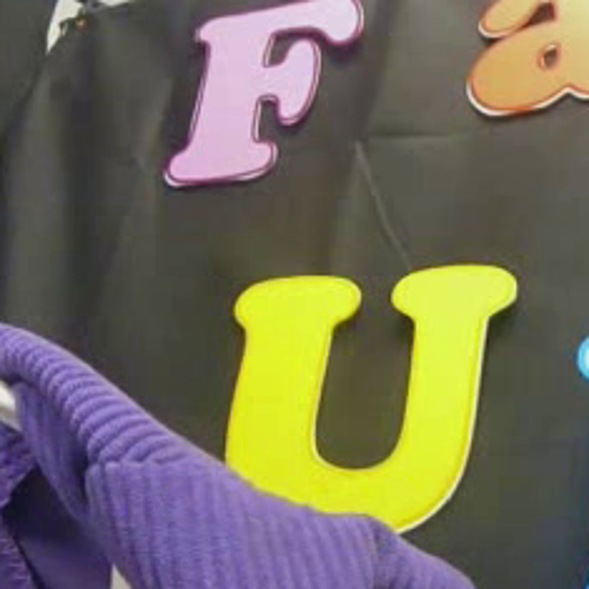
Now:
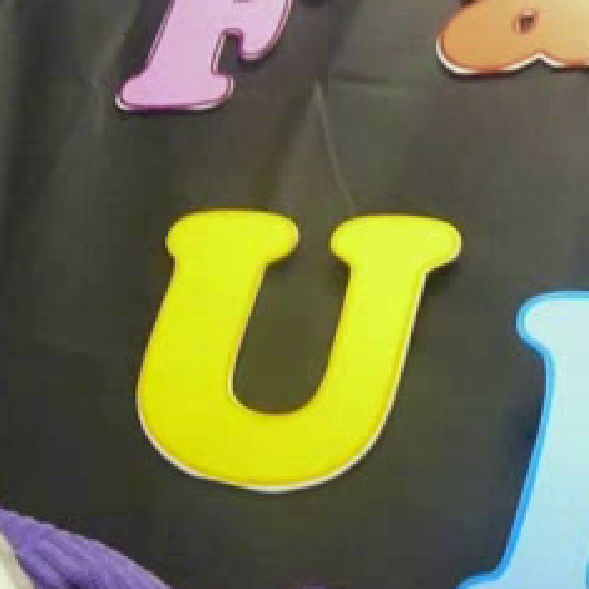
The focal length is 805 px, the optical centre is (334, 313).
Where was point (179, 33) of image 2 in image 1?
[216, 105]
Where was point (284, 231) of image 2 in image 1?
[346, 293]
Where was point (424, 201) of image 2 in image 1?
[476, 248]
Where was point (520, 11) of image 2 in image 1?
[542, 46]
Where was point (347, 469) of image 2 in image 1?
[433, 515]
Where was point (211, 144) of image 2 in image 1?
[263, 212]
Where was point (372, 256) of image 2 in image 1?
[433, 309]
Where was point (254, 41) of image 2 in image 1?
[290, 105]
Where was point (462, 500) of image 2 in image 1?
[546, 533]
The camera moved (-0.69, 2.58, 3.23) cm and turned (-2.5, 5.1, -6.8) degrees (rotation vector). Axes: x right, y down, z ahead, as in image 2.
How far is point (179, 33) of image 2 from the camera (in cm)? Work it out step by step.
Same point in image 1: (216, 105)
Lens distortion: too large to triangulate
Depth ~ 94.9 cm
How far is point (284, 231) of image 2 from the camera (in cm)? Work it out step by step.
Same point in image 1: (346, 293)
Lens distortion: too large to triangulate
Depth ~ 78.7 cm
